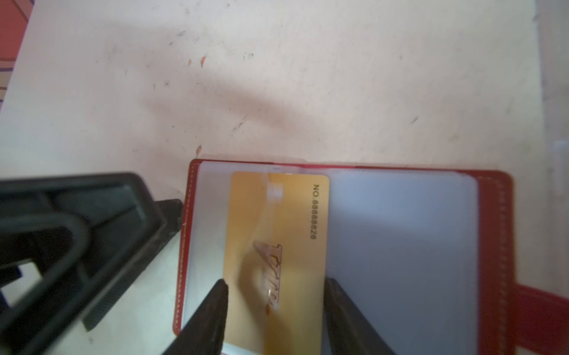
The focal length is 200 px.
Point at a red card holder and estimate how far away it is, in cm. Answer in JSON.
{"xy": [495, 245], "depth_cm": 8.1}
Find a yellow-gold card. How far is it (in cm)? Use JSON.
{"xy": [277, 221], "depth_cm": 10.1}
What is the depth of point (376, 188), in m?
0.10
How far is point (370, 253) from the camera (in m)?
0.10
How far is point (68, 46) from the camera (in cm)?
21.1
